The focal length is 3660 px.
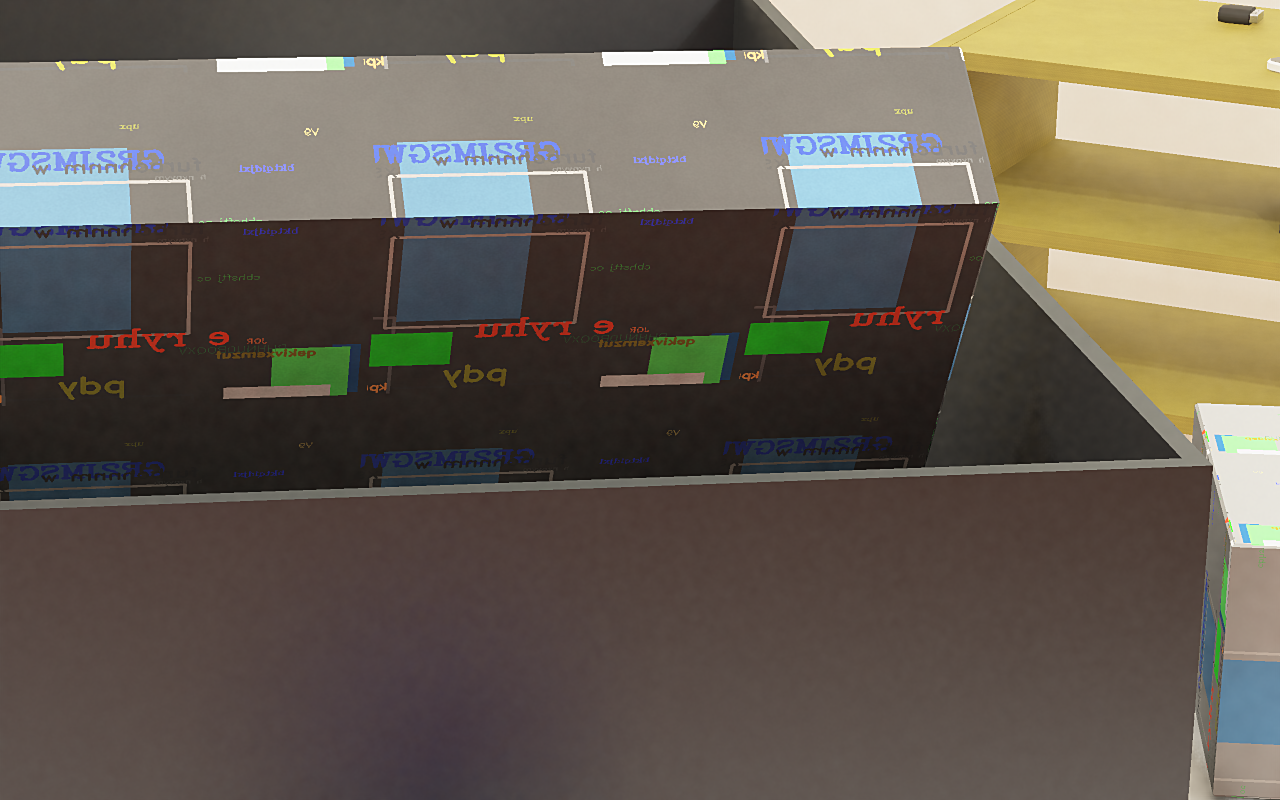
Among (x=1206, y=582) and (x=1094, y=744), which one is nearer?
(x=1094, y=744)

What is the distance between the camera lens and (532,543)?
891mm

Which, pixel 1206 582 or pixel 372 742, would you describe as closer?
pixel 372 742

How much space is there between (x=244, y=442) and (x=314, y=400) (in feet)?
0.09

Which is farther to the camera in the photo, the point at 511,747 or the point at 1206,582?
the point at 1206,582

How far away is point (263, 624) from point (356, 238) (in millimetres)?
119

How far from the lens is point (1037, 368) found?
1049mm

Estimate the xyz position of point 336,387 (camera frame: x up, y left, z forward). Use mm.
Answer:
(3, 83, 1001)

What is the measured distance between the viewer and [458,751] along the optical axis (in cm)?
90.5

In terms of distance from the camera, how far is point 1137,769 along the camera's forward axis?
0.94 meters

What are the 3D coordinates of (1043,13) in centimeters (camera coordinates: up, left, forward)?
(31.8, -33.2, 300.6)

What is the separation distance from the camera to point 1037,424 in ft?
3.45

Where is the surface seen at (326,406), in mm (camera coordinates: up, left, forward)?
(-2, 86, 1007)

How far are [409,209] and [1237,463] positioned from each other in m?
0.26

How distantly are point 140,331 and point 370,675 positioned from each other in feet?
0.44

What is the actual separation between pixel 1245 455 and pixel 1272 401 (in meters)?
1.88

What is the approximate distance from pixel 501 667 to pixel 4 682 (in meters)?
0.12

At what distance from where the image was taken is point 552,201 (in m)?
0.96

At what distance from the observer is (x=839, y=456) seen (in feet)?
3.46

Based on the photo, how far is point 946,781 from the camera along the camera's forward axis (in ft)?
3.05

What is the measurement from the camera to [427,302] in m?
0.98
